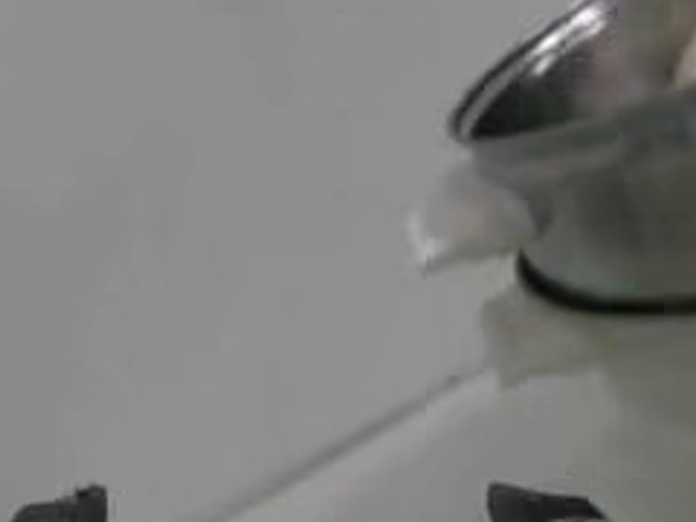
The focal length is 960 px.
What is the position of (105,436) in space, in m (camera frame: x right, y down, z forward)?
(-0.180, 0.130, 0.688)

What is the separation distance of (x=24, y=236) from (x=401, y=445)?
30.2 centimetres

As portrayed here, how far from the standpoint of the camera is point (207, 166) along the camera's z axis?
0.66 m

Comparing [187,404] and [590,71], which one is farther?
[187,404]

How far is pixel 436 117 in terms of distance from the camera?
67.9cm

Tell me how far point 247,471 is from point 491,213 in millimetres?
405

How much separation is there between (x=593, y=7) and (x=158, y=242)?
333 mm

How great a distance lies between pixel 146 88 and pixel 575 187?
39.7 centimetres

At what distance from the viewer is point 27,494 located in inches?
27.08

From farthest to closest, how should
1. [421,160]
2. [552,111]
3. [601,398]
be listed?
[421,160]
[601,398]
[552,111]

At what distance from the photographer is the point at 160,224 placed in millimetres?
665

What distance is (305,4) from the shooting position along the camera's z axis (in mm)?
651

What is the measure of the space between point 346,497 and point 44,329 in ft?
0.80

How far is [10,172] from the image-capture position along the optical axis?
643 millimetres

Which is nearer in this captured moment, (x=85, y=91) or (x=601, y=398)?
(x=601, y=398)

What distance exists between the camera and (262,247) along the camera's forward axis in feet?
2.22

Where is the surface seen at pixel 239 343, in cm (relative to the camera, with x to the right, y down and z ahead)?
(-8.1, 6.0, 68.9)

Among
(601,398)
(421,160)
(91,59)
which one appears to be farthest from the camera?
(421,160)

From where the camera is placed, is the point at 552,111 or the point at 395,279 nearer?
the point at 552,111

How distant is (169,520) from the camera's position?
27.79 inches

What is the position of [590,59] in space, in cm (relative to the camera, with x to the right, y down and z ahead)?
(11.4, -9.6, 47.3)

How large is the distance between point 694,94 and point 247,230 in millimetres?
429

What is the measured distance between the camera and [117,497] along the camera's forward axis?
2.288 feet
